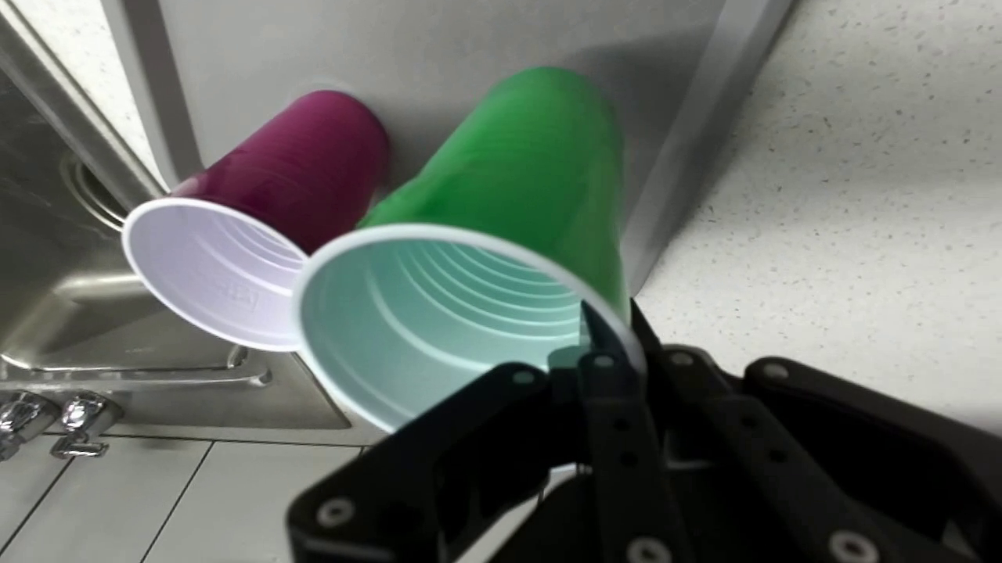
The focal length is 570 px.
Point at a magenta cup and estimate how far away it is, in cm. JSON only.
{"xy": [221, 239], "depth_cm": 28.3}
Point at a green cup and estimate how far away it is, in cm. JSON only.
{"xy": [436, 295], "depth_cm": 20.4}
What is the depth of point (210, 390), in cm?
58.6
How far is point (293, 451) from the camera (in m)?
0.634
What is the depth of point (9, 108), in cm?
53.2
